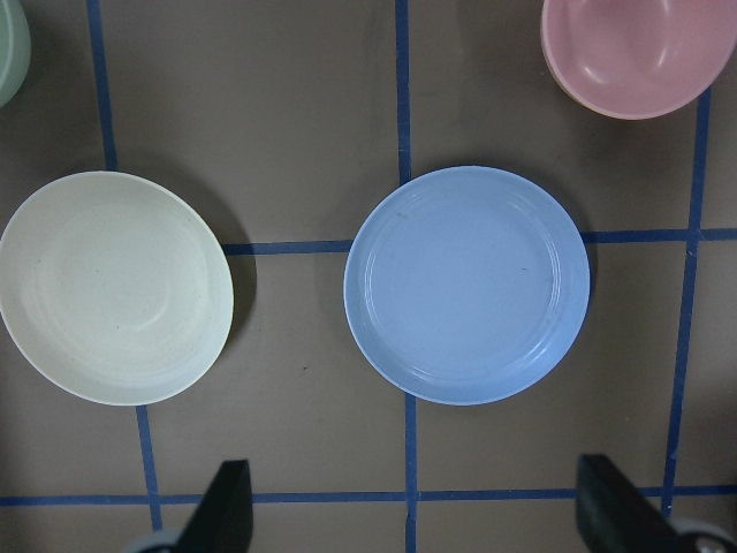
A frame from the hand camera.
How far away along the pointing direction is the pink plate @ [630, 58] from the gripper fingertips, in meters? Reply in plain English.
In the pointing direction, the distance still to close between the jaws and the pink plate @ [630, 58] is 0.28 meters.
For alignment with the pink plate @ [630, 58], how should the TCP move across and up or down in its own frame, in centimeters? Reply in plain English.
To line the gripper up with the pink plate @ [630, 58] in its own frame, it should move 19 centimeters to the right and 20 centimeters up.
